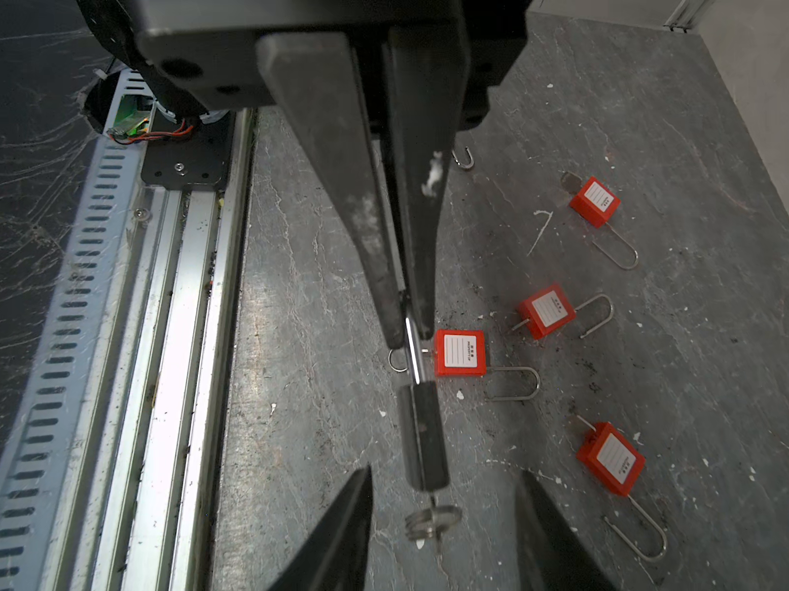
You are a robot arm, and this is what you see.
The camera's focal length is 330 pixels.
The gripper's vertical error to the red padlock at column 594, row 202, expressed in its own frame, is 0.3 centimeters up.
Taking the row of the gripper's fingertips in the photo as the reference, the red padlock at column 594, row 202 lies above it.
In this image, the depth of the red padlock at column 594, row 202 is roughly 39.0 centimeters.
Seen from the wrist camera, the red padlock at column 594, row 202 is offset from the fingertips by 18.1 centimeters right.
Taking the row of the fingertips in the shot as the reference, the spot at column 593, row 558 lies below it.
